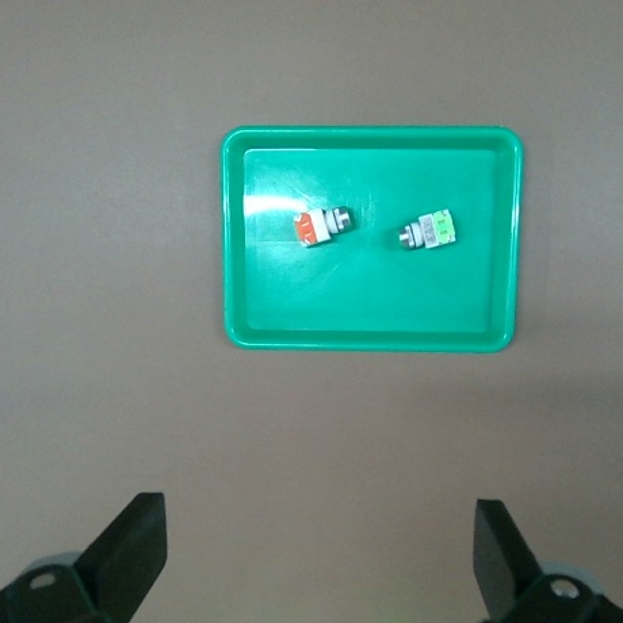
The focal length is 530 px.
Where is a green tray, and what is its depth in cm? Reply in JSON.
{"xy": [354, 291], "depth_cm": 63.2}
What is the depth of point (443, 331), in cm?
63.4
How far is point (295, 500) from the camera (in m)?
0.673
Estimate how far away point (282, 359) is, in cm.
64.6
